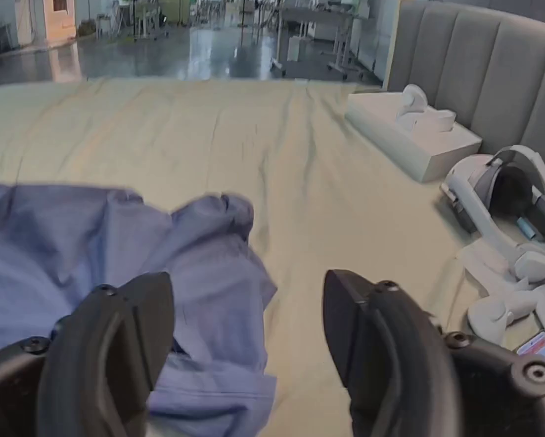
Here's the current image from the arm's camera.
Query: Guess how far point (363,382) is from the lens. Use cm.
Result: Approximately 7.8 centimetres.
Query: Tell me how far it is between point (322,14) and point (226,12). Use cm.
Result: 406.8 centimetres
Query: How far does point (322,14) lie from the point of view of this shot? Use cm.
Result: 248.9 centimetres, roughly.
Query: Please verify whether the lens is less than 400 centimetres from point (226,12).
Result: no
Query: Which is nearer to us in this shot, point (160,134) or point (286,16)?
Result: point (160,134)
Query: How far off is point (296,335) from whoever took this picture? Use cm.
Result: Roughly 27.4 centimetres.
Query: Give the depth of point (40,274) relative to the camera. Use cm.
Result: Roughly 26.1 centimetres from the viewpoint.
